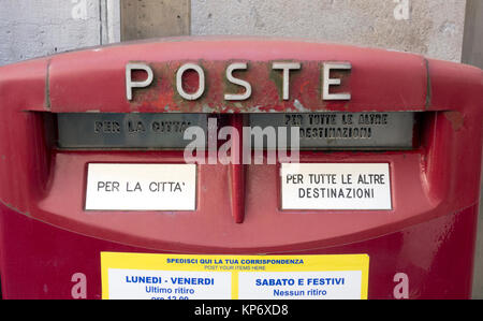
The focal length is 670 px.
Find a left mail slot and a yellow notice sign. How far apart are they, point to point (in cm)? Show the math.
Left mail slot: at (126, 130), depth ≈ 72.7 cm
Yellow notice sign: at (232, 276), depth ≈ 71.2 cm
Gap across the image ≈ 19.4 cm
Depth gap = 72.7 - 71.2 = 1.5 cm
Total distance = √(gap across the image² + depth gap²) = √(19.4² + 1.5²) = 19.5 cm
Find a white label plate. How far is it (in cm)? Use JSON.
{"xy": [141, 187], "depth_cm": 72.1}
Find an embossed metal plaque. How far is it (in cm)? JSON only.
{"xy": [338, 129], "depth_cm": 73.3}
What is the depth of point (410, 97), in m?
0.687
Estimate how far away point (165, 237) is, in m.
0.702
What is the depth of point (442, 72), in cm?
69.5
